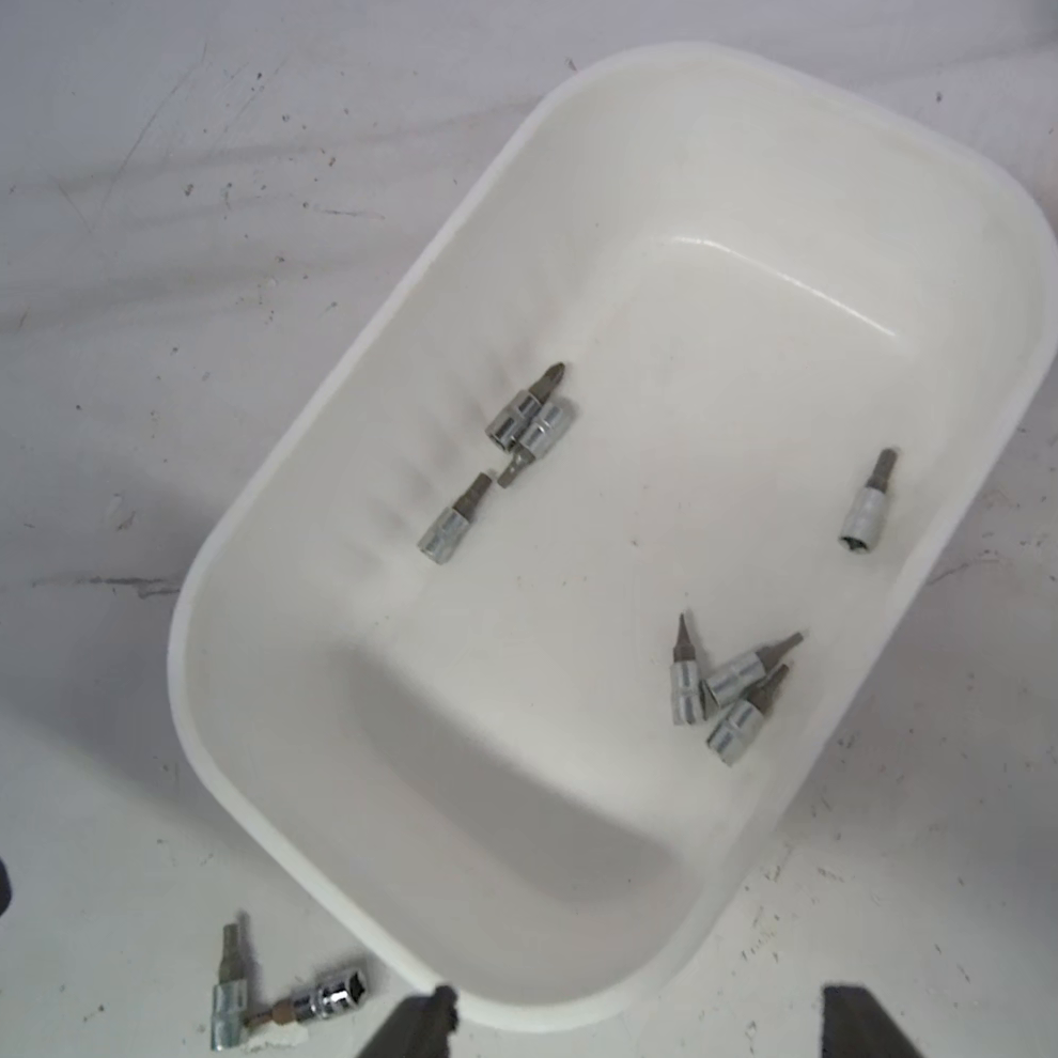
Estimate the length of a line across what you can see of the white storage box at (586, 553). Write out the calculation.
True size ~ 24.6 cm
Endpoints: (333, 910), (896, 118)
Apparent size = sqrt((896 - 333)**2 + (910 - 118)**2) = 972 px
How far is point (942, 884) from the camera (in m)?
0.213
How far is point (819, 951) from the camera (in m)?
0.213
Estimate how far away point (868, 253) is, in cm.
23.6
